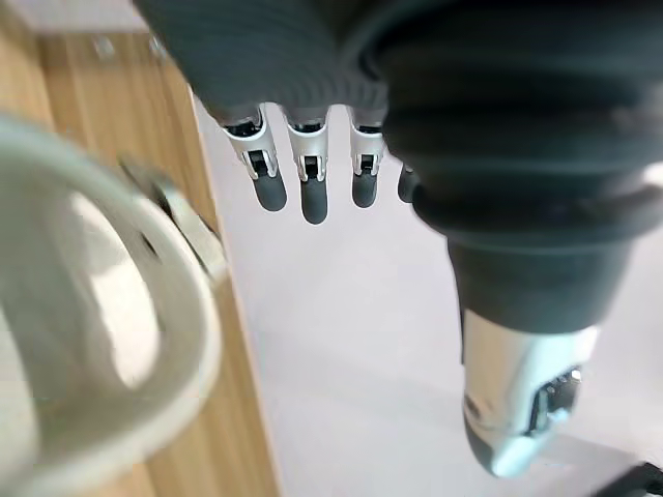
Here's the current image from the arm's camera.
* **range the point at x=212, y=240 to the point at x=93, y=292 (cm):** 5.5
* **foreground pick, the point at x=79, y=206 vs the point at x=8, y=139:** point at x=8, y=139
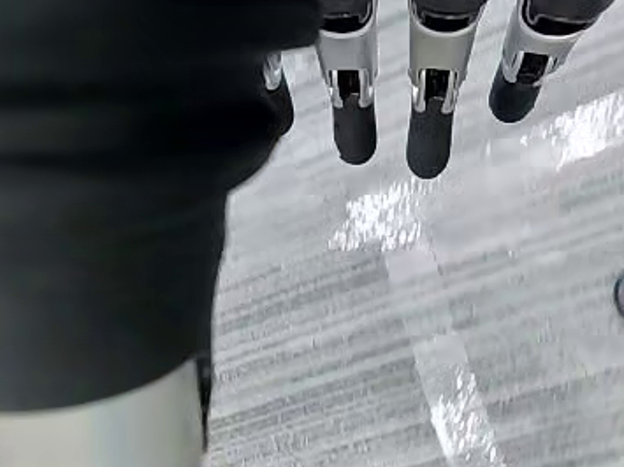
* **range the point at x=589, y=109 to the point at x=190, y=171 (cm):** 52.3
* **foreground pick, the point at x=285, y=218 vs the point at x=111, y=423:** point at x=111, y=423
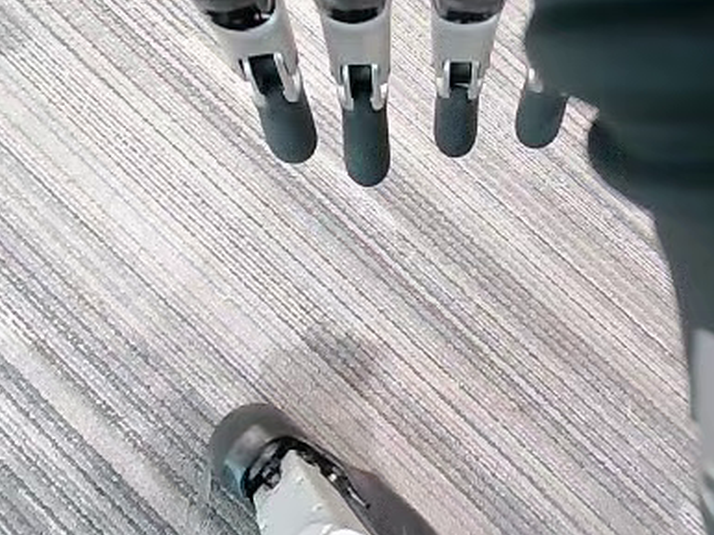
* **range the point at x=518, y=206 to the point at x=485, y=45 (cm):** 33.2
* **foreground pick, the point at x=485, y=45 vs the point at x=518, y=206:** point at x=485, y=45
